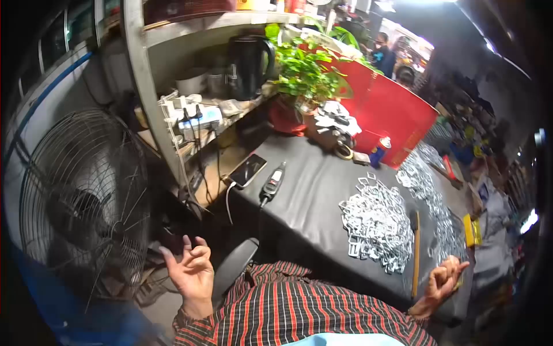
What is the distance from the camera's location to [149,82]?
25.1cm

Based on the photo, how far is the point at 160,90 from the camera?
2.005ft

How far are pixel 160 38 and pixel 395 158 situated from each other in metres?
1.051

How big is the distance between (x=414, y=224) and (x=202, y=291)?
86.8 cm

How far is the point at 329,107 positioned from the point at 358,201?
1.395ft

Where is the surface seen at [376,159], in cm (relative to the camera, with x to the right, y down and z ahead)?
(51.4, -7.3, 79.9)

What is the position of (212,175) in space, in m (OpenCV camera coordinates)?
(-0.306, 0.012, 0.820)

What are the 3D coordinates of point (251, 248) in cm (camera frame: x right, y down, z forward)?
(-8.5, 25.7, 57.1)

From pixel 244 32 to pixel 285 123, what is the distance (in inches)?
21.33

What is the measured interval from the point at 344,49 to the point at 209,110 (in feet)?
1.922

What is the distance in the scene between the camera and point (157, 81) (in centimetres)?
60.5

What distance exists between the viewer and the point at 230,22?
13.06 inches

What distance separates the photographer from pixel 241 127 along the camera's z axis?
3.558 ft

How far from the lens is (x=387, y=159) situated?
80.1 cm

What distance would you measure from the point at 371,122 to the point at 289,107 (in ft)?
1.234

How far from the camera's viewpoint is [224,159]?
91.0 cm

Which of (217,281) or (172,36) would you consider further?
(217,281)

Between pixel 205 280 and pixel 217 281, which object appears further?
pixel 217 281

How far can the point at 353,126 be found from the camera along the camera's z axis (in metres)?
0.709

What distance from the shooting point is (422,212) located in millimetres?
672
